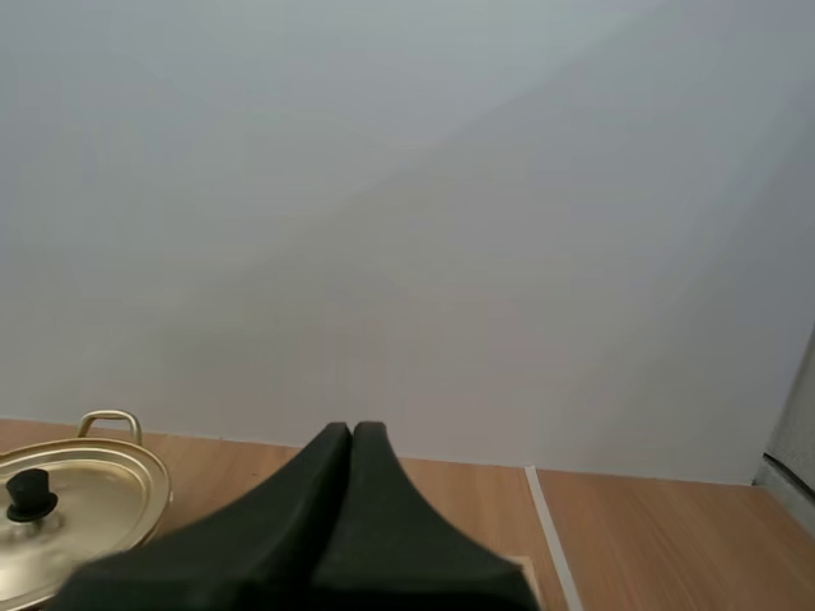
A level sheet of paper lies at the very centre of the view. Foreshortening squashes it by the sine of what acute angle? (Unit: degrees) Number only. 20
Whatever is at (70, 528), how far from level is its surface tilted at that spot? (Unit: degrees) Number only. 6
